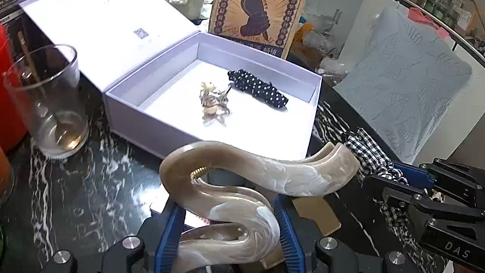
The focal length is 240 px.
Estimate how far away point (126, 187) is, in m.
0.230
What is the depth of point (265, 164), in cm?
10.1
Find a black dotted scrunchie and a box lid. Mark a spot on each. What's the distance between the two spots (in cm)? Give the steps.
Black dotted scrunchie: pixel (244, 82), depth ≈ 36.4 cm
Box lid: pixel (88, 6), depth ≈ 27.1 cm
Difference across the image ≈ 25.4 cm
Depth difference = 36.4 - 27.1 = 9.3 cm
Total distance = √(difference across the image² + depth difference²) = √(25.4² + 9.3²) = 27.0 cm
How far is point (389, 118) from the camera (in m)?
0.733
